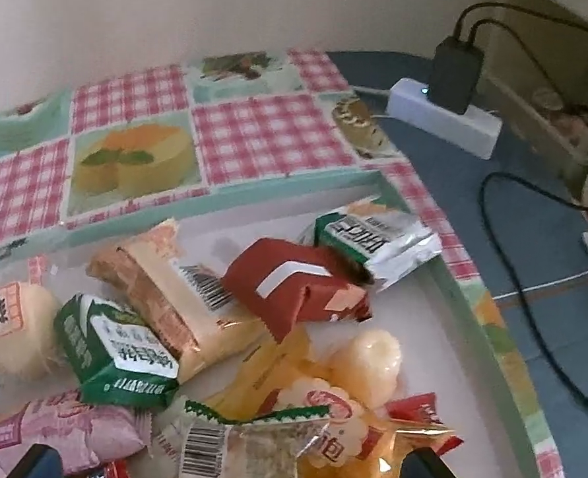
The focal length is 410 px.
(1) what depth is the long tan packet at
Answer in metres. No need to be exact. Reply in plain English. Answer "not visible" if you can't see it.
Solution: Close to 0.19m.
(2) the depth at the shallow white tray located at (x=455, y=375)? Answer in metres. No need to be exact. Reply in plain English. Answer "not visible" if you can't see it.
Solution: The camera is 0.21m from the shallow white tray located at (x=455, y=375).
